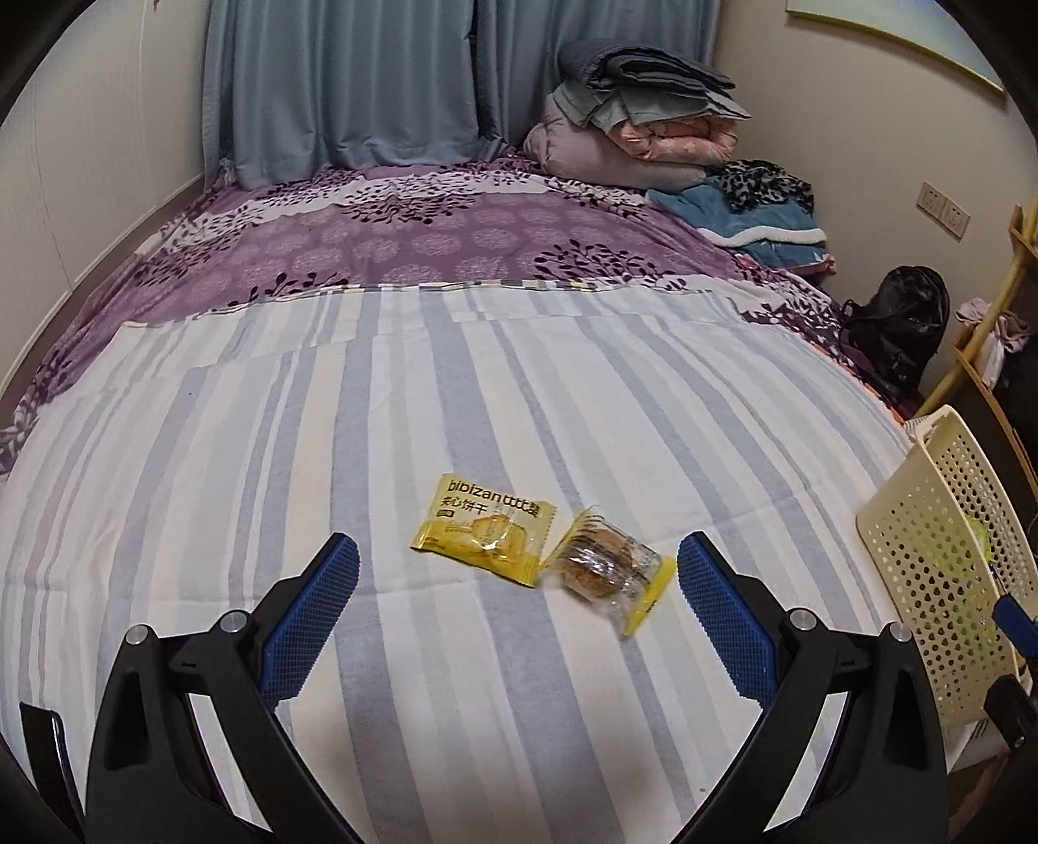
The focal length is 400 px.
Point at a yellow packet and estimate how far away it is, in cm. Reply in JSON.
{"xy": [495, 532], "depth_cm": 22.1}
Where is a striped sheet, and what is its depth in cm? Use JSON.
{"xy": [466, 704], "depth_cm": 16.3}
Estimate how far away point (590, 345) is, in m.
0.395
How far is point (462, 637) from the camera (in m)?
0.188
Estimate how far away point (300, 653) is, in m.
0.070
